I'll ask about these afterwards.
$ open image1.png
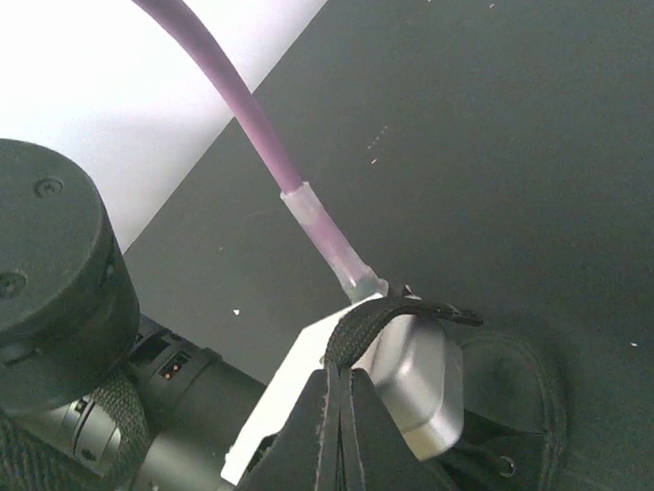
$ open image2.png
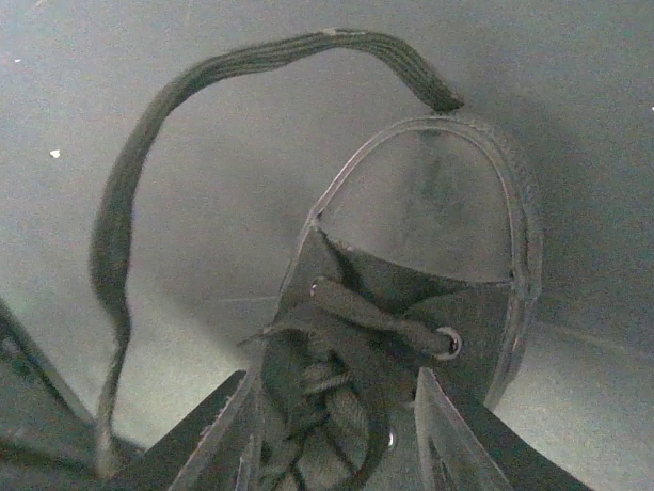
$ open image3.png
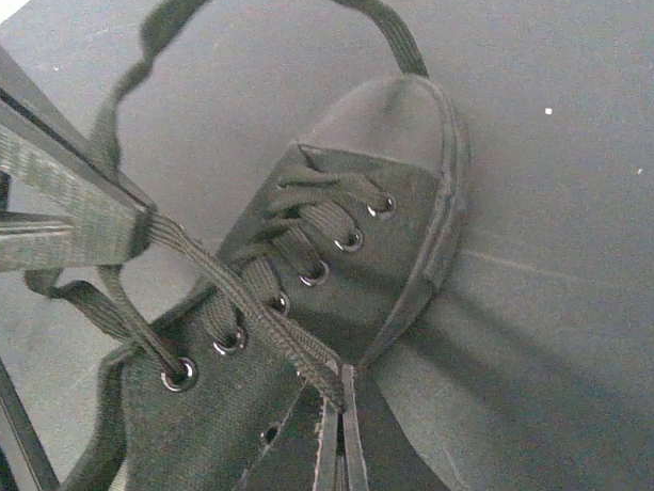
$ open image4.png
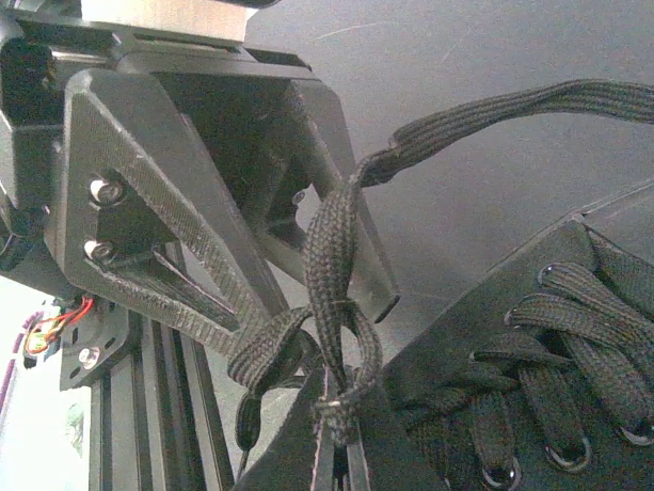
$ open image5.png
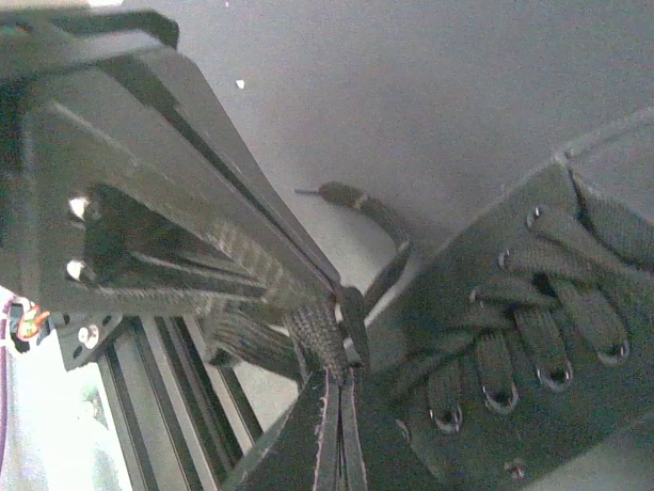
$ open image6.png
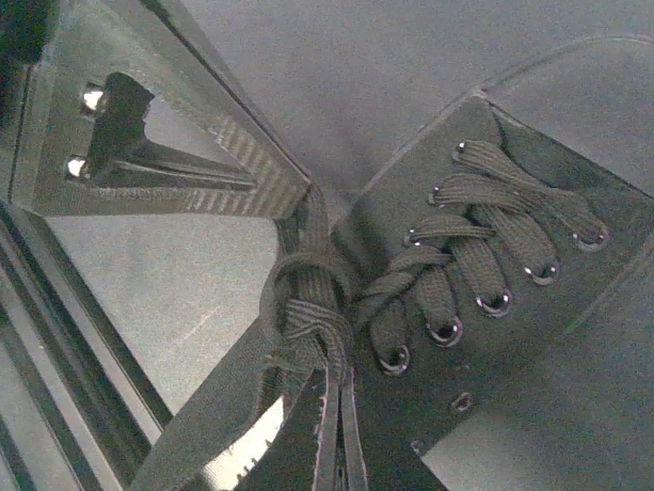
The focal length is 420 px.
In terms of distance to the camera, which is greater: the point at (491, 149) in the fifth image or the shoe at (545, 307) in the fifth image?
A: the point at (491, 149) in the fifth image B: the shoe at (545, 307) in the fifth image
A
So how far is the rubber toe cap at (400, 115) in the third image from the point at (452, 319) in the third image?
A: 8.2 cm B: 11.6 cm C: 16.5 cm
A
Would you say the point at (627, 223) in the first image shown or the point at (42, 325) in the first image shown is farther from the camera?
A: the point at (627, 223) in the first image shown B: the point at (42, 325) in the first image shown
A
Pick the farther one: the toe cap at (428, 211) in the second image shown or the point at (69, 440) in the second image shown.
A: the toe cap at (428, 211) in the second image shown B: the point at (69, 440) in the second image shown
A
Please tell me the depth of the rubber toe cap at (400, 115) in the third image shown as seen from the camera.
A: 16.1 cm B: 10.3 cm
A
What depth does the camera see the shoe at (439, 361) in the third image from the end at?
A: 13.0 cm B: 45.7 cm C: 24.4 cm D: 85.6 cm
A
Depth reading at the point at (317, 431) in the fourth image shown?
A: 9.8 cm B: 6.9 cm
B
